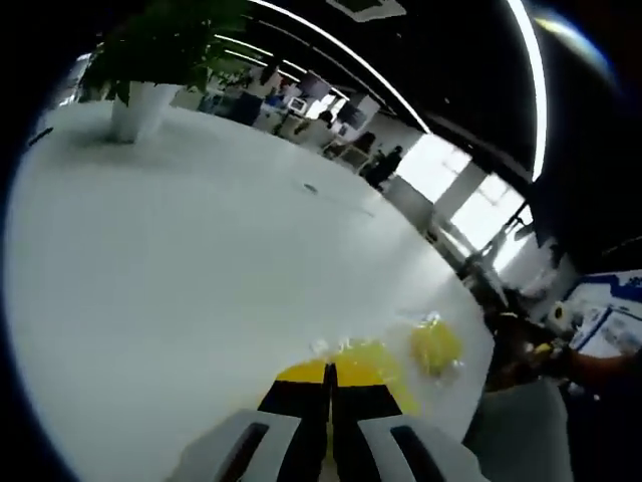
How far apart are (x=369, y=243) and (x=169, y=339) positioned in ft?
1.369

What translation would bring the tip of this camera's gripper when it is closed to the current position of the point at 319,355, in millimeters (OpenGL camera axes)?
(-9, -37, -60)

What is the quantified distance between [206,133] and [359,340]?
2.049ft

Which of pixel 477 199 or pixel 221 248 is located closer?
pixel 221 248

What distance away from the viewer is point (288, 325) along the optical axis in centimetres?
19.1

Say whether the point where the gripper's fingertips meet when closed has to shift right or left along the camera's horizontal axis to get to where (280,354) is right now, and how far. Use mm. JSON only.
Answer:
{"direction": "left", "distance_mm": 41}

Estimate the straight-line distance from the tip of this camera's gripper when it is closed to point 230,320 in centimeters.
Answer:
9.0

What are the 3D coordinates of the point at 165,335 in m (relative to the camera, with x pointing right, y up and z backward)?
(-0.122, -0.054, -0.113)

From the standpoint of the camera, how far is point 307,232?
1.124 ft

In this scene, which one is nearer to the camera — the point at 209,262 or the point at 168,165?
the point at 209,262

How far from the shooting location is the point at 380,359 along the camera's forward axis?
22.0 cm

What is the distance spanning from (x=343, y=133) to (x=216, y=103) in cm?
225.9

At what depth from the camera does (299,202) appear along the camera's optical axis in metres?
0.417

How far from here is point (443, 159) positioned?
436.7 centimetres

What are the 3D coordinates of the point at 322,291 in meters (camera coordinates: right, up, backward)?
(-0.012, -0.036, -0.256)

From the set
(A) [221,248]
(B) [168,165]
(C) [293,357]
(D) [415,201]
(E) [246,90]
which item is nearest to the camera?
(C) [293,357]

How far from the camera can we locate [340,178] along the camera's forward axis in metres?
0.850

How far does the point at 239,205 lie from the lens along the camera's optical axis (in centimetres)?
28.6

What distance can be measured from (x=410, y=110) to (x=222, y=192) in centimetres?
526.8

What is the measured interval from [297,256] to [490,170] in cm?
540.9

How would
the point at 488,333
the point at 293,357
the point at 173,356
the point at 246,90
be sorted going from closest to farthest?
the point at 173,356, the point at 293,357, the point at 488,333, the point at 246,90

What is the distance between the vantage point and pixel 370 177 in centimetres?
370.5

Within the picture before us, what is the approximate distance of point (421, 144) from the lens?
4740 millimetres

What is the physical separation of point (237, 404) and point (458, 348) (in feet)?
0.973

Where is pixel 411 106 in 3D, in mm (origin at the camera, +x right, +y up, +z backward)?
(1835, 3574, -3688)

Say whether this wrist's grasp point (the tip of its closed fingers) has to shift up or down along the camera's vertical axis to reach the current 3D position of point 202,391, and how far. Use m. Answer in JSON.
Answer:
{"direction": "down", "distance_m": 0.037}

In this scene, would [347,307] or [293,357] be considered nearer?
[293,357]
